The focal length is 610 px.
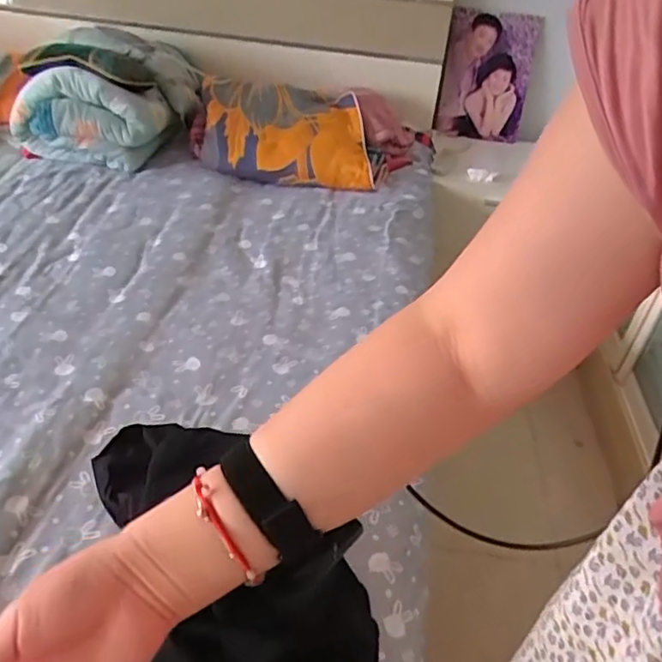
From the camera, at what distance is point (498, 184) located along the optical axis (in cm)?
183.4

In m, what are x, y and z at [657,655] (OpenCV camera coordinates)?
(0.230, 0.229, 0.433)

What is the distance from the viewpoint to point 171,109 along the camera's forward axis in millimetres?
1763

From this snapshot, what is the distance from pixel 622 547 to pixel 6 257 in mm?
1175

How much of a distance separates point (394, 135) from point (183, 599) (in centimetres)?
175.9

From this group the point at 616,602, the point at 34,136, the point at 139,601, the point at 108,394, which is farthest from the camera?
the point at 34,136

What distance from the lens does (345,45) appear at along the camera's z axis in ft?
6.568

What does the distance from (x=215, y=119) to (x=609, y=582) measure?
151.7 centimetres

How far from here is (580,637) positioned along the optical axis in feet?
1.701

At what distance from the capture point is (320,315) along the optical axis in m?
1.202

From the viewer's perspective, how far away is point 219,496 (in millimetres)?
340

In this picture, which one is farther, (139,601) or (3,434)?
(3,434)

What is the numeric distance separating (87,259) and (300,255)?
450 mm

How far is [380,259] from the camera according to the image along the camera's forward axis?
1378 mm

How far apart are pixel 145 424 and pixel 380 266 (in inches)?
25.76

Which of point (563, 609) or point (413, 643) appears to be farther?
point (413, 643)

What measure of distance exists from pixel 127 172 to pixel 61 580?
1.431 m

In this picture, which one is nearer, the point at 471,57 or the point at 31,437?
the point at 31,437

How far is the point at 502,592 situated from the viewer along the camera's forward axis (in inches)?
49.45

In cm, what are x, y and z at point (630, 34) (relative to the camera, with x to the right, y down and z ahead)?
(11.0, -10.9, 22.6)

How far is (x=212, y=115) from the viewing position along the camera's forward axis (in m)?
1.680

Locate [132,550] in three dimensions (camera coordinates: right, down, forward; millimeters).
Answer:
(-109, 121, 338)

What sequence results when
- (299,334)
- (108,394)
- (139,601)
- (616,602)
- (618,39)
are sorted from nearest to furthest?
(618,39), (139,601), (616,602), (108,394), (299,334)
